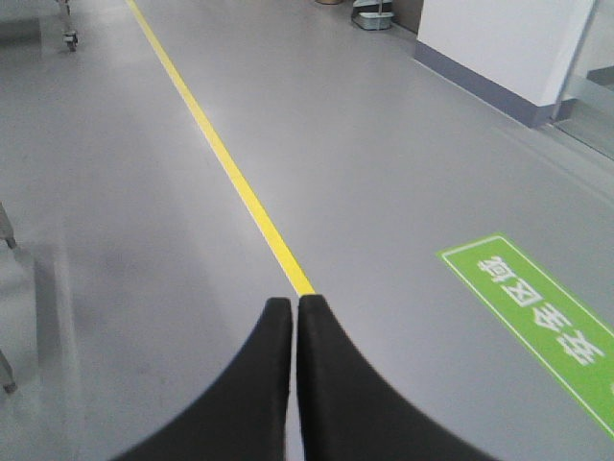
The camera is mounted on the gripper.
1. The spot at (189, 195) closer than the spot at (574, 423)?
No.
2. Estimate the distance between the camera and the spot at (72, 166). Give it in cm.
190 cm.
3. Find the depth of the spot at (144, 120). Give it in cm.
221 cm.
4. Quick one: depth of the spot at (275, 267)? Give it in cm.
150 cm.
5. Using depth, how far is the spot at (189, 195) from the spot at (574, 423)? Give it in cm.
136 cm.
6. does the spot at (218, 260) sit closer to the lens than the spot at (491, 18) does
Yes.
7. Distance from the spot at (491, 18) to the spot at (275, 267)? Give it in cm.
171 cm.
